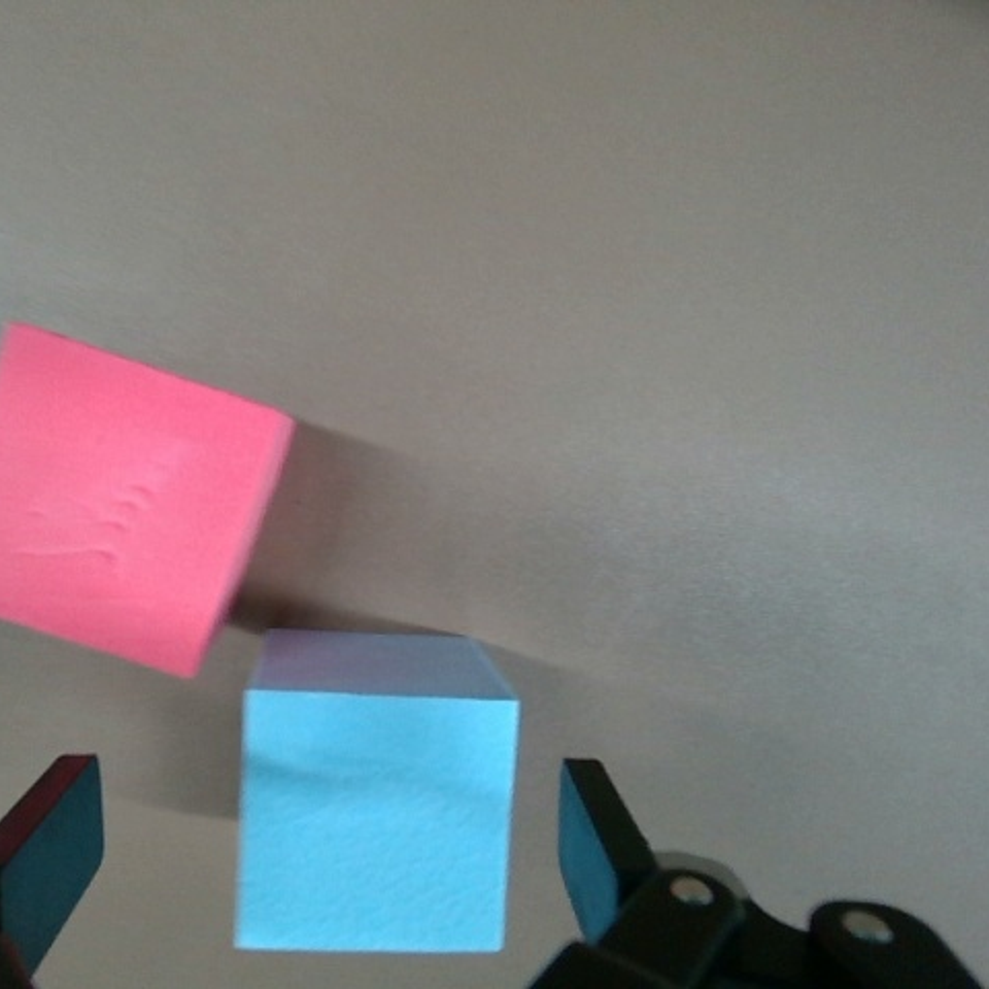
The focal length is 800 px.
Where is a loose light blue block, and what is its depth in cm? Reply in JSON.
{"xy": [373, 821], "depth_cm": 17.7}
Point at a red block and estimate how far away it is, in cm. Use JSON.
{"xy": [108, 495], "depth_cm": 17.0}
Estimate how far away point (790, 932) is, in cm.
10.5
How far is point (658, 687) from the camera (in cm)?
24.1
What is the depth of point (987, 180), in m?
0.24
